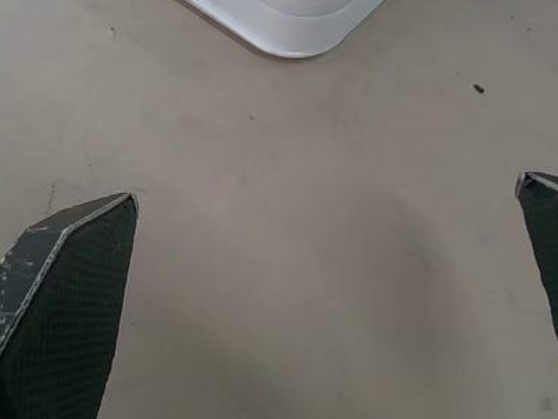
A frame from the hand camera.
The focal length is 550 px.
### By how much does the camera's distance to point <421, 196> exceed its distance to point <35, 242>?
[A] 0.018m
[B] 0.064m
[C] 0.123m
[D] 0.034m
B

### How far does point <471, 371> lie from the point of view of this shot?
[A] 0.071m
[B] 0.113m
B

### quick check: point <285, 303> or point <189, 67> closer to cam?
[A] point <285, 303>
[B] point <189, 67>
A

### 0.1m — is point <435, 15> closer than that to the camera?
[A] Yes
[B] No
B

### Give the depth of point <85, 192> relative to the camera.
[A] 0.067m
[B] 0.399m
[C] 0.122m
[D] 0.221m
C

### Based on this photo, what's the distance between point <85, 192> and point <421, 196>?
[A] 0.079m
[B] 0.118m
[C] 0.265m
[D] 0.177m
A

